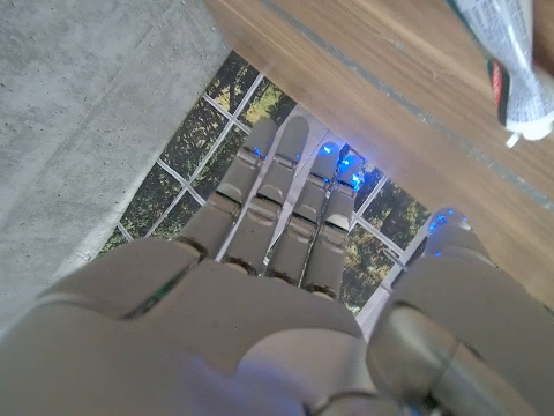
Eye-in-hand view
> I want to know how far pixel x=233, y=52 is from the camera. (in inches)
About 26.8 inches.
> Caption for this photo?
A grey robotic hand with blue lights on its fingertips reaches down beside a wooden surface.
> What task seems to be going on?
Possibly reaching for a tube
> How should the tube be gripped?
Hold it gently around the body, since squeezing hard could push out its contents.
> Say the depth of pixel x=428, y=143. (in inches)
About 13.1 inches.
